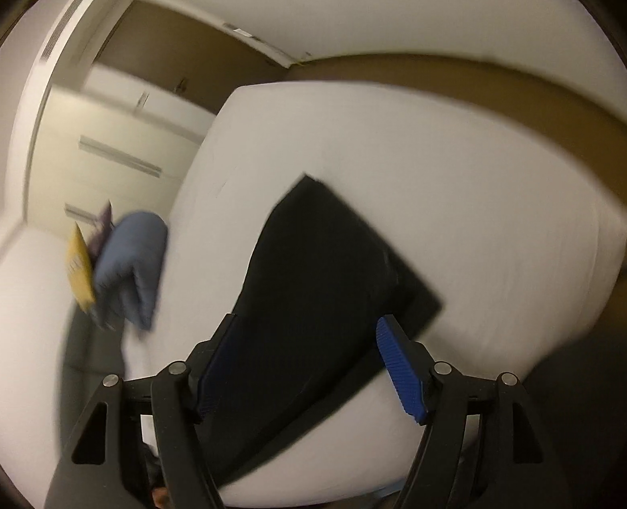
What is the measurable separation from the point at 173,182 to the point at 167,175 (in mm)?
110

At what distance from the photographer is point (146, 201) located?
7.339ft

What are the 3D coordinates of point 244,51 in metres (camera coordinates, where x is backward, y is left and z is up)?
(-2.025, 0.762, 2.280)

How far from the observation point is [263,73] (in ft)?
7.518

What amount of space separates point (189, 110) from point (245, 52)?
91.7cm

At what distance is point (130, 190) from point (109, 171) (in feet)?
1.141

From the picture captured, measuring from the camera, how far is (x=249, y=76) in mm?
2243

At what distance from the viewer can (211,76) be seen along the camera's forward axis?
204.7cm

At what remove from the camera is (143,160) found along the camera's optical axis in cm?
203.8

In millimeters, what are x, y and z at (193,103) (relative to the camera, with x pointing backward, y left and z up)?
(-2146, 1323, 1676)

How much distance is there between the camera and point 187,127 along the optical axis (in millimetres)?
2214

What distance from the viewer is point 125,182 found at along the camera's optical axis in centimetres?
200.7

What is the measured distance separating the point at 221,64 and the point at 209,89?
0.335 meters

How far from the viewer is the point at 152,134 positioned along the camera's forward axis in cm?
200.2

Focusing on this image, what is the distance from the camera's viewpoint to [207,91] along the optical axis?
2.141 meters

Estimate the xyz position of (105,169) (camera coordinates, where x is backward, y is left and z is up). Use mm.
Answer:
(-1794, 2150, 899)
